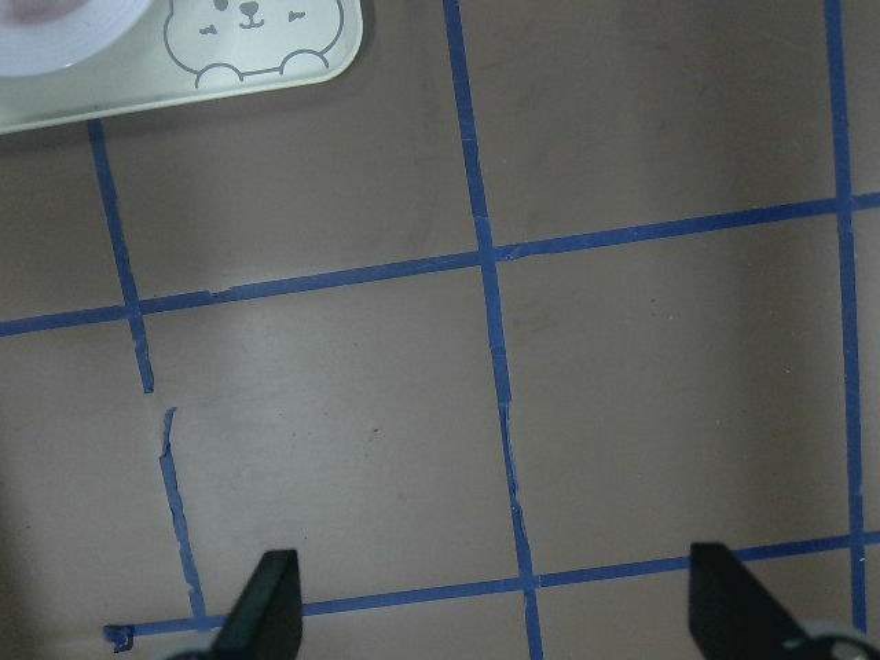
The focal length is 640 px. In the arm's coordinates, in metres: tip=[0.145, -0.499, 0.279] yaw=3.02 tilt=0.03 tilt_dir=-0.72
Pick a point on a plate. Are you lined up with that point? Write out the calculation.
Plate: at (47, 35)
Spot straight below the gripper: (470, 374)
Error right in the picture ≈ -0.259 m
Error up in the picture ≈ 0.222 m
Picture right, in the arm's axes = (cos(yaw), sin(yaw)) = (cos(3.02), sin(3.02)) = (-0.993, 0.121)
Picture up, in the arm's axes = (-sin(yaw), cos(yaw)) = (-0.121, -0.993)
Move = error right * picture right + error up * picture up = -0.259 * (-0.993, 0.121) + 0.222 * (-0.121, -0.993) = (0.230, -0.252) m
Target = tip + move = (0.145, -0.499) + (0.230, -0.252) = (0.375, -0.751) m
Length of the move = sqrt(0.230^2 + (-0.252)^2) = 0.341 m
Lined up (within 0.02 m)? 0.341 >= 0.02, so no
